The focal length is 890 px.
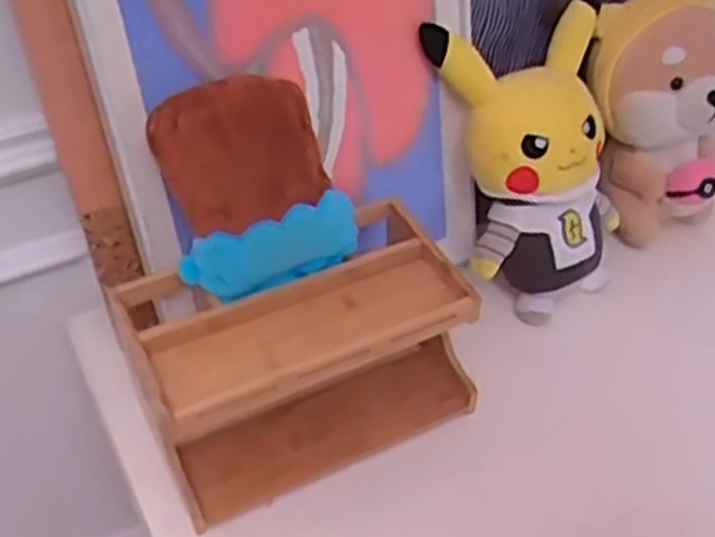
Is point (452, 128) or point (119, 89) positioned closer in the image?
point (119, 89)

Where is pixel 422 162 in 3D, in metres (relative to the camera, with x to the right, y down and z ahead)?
(0.077, -0.124, 1.049)

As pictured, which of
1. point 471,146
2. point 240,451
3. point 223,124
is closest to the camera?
point 223,124

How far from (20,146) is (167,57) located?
19.3 cm

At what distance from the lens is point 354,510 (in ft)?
2.936

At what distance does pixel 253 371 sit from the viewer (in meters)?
0.862

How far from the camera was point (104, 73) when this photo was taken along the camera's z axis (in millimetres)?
832

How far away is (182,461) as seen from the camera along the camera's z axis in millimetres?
895

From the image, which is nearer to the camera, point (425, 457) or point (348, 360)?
point (348, 360)

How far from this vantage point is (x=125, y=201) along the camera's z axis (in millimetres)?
917

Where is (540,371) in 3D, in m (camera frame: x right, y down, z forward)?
(0.217, 0.122, 1.053)

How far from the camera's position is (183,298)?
91.0 cm

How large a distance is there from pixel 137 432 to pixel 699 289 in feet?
2.301

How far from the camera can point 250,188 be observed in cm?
83.4

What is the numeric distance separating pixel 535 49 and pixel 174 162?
52.0 cm

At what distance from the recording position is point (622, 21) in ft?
3.278

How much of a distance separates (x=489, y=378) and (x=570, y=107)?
12.26 inches

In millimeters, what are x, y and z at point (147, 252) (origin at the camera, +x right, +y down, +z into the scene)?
(-221, -17, 947)

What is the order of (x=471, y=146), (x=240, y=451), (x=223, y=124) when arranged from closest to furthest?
1. (x=223, y=124)
2. (x=240, y=451)
3. (x=471, y=146)

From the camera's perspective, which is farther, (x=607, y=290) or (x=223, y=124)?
(x=607, y=290)

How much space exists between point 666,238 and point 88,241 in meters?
0.693

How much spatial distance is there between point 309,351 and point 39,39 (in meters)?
0.386

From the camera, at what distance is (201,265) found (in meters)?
0.858
